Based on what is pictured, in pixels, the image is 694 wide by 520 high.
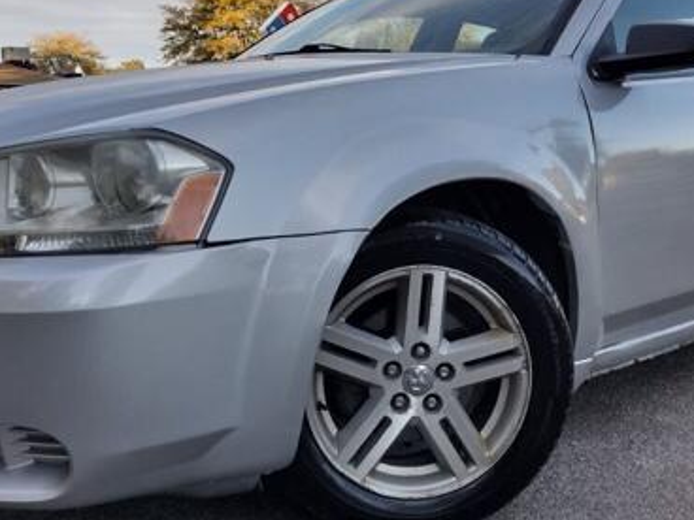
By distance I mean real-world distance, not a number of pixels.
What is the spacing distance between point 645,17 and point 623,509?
1.44 metres

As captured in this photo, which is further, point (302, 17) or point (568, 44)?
point (302, 17)

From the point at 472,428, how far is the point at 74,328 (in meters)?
0.95

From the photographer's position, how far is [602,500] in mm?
2276

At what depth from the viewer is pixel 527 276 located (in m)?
2.09

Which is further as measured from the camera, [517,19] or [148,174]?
[517,19]

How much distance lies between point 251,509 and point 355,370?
50cm

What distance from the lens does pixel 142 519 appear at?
7.22 feet

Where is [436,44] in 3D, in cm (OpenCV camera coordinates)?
(27, -65, 268)

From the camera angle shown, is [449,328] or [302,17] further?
[302,17]

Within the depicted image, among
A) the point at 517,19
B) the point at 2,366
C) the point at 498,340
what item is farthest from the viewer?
the point at 517,19

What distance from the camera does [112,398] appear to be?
164 centimetres

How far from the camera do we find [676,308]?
266 centimetres

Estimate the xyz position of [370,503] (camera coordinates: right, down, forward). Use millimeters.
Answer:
(51, 528, 2019)

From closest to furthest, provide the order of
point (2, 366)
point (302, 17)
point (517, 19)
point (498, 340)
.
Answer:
point (2, 366), point (498, 340), point (517, 19), point (302, 17)

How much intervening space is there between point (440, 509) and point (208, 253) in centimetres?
83

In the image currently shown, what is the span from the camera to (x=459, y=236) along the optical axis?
6.64 ft

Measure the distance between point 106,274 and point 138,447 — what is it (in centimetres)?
33

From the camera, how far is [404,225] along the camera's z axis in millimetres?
2006

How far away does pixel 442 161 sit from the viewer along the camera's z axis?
200 cm

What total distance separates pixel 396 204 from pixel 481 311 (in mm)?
368

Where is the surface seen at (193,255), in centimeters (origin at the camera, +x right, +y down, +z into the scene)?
(-28, -1, 167)

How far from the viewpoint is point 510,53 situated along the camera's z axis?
2387 millimetres
